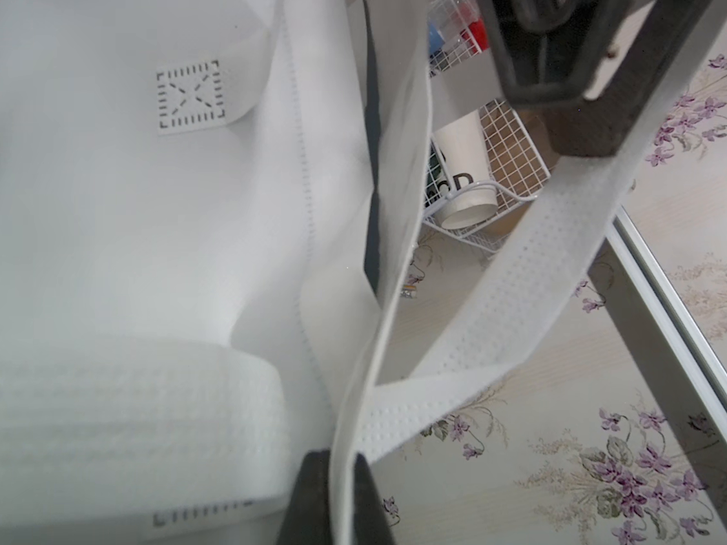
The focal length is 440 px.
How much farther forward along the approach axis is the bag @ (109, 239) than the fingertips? 0.043 meters
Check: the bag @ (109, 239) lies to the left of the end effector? yes
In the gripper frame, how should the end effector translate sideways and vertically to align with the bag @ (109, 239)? left: 0.061 meters / up: 0.031 meters
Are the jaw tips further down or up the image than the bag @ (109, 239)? down
